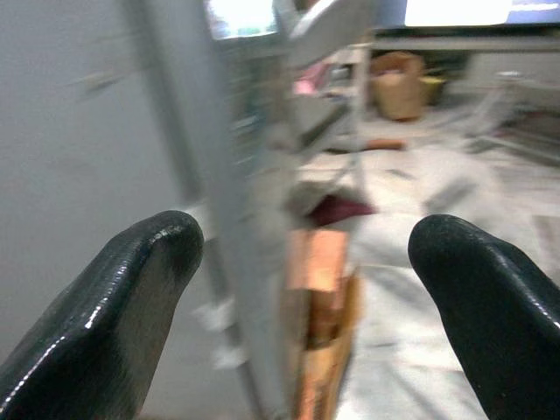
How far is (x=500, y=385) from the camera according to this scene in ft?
0.226

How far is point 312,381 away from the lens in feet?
2.590

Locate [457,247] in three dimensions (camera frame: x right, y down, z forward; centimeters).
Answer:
(4.0, 0.9, 8.0)

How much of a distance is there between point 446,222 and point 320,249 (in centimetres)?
82.7

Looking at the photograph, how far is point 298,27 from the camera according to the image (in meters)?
0.765

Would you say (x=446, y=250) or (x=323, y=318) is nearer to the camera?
(x=446, y=250)

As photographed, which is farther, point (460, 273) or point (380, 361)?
point (380, 361)

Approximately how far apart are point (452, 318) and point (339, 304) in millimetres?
806

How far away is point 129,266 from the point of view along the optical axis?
0.066m

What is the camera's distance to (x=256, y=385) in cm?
45.2

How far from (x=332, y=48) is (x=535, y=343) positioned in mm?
1034

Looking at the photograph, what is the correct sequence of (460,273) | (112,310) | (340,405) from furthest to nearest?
(340,405)
(460,273)
(112,310)

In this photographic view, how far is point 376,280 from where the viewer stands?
3.521 feet

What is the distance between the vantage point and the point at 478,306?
0.074 metres

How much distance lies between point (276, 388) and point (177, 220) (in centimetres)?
45.7

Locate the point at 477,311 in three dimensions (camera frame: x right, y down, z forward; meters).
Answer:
(0.041, 0.022, 0.075)

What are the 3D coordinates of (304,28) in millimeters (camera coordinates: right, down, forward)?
(49, -396, 779)

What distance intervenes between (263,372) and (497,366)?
1.339 ft

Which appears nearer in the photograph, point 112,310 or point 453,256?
point 112,310

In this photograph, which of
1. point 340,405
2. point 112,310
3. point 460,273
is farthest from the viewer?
point 340,405

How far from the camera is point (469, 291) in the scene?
0.078m

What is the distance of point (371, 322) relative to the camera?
959 millimetres

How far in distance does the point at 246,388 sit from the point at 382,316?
60.5cm
